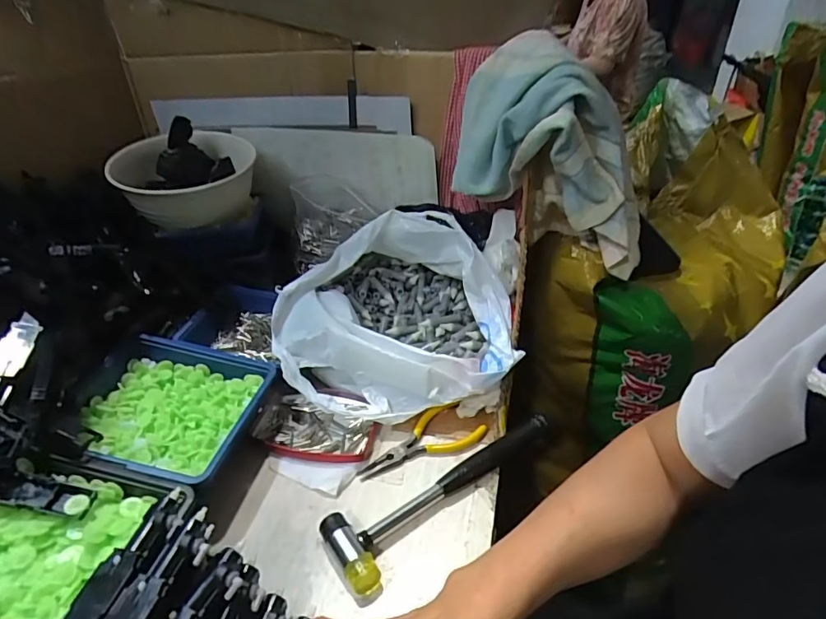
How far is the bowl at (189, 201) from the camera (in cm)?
59.5
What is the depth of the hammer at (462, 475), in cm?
43.0
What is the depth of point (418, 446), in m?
0.46
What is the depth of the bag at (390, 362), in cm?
53.7
